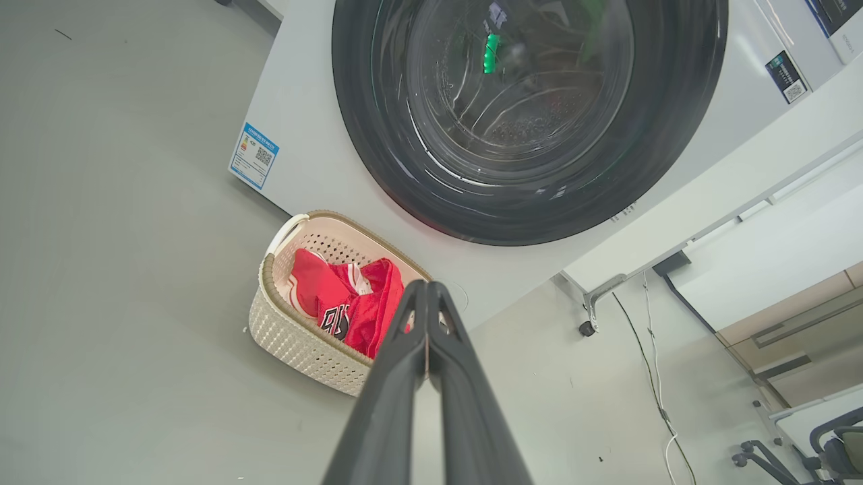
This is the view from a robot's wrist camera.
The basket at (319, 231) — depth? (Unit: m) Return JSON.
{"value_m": 0.530}
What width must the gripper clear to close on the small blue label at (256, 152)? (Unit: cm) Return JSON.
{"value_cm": 7.1}
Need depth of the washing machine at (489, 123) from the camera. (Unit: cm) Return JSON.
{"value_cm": 52.1}
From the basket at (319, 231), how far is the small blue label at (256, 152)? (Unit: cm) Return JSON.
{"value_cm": 20.3}
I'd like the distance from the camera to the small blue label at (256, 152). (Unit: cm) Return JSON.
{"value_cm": 58.2}
